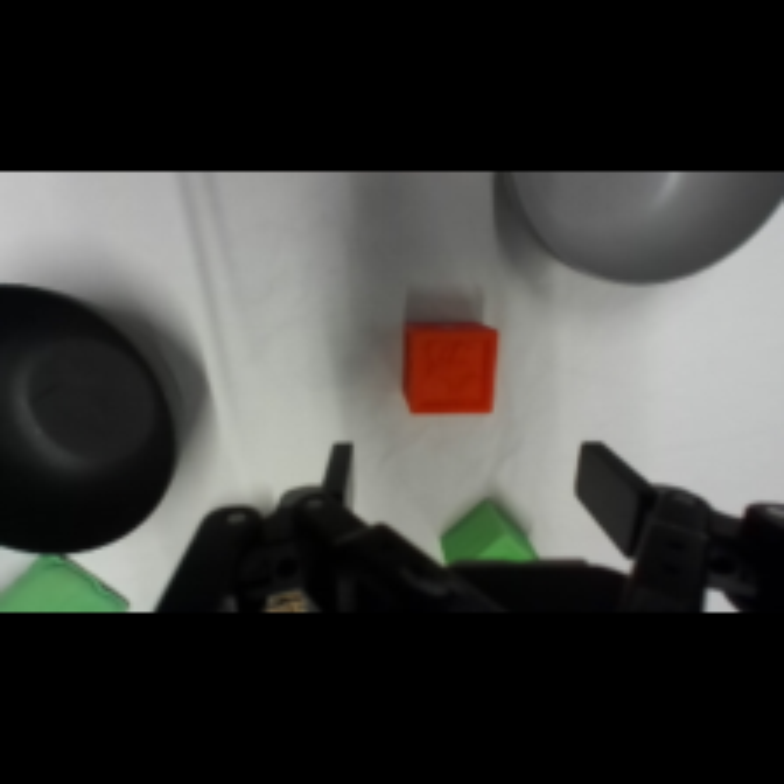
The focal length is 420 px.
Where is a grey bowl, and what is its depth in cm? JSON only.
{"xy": [628, 225], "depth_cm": 30.2}
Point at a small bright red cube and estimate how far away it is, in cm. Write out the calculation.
Position in the image: (449, 369)
Endpoints: (407, 369), (495, 369)
Span in the image = 495 − 407 = 88 px
Physical span ≈ 5.6 cm
Distance = focal length × physical span / span in the image = 420 × 5.6 / 88 = 26.7 cm
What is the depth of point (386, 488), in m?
0.34
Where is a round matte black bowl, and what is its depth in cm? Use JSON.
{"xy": [89, 446], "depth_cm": 32.5}
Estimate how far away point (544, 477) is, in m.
0.35
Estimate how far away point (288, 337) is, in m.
0.31
